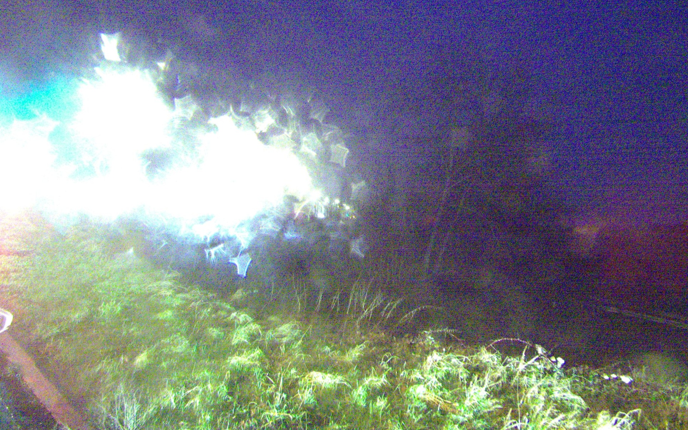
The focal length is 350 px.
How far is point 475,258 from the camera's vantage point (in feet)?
94.0

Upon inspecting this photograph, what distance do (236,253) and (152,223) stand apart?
17.3ft

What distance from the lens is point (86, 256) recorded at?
22.9 feet

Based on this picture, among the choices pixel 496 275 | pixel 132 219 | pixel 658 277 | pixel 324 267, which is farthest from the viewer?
pixel 658 277

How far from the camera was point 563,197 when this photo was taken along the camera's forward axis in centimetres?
2125

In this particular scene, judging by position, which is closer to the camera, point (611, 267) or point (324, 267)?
point (324, 267)

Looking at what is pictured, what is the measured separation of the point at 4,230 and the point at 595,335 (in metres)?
28.5

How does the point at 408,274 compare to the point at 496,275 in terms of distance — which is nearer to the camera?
the point at 408,274

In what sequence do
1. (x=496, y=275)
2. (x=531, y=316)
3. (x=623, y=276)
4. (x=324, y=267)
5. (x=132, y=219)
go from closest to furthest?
(x=132, y=219)
(x=531, y=316)
(x=496, y=275)
(x=324, y=267)
(x=623, y=276)

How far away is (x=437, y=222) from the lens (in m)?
25.8

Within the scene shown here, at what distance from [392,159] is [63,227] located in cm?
7099

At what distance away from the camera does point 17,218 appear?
10.7 metres

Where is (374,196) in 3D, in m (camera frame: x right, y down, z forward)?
(6.53, -3.88, 76.44)

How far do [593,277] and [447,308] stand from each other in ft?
197

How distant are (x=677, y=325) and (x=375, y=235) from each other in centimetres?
1953

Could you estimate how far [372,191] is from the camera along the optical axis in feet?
249

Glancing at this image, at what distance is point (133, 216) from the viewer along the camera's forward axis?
19160 mm

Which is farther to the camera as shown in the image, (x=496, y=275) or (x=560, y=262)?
(x=560, y=262)

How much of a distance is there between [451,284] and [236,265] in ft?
49.2

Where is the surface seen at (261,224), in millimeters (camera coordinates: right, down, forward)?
(-7112, 835, 30642)

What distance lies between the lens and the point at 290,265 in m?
31.2

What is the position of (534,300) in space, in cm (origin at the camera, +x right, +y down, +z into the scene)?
(1629, 703, 3003)

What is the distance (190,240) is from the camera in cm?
2115
